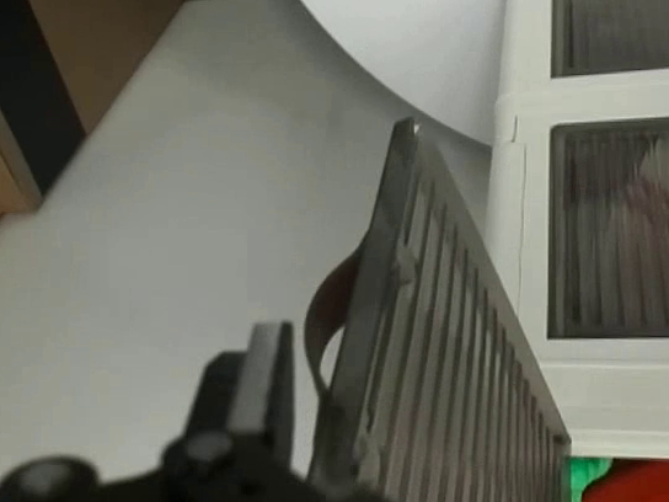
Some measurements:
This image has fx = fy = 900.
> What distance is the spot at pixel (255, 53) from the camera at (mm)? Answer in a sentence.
Relative to the camera, the spot at pixel (255, 53) sits at a depth of 1429 mm.
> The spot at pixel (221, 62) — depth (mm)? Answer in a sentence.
Looking through the camera, the spot at pixel (221, 62) is about 1430 mm away.
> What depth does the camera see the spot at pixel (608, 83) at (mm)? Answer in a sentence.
In this image, the depth of the spot at pixel (608, 83) is roughly 637 mm.
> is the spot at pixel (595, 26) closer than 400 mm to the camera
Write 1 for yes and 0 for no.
0
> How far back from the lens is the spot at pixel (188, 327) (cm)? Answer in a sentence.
From the viewpoint of this photo, the spot at pixel (188, 327) is 98.3 cm away.
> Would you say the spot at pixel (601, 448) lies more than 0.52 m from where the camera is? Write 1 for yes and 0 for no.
0
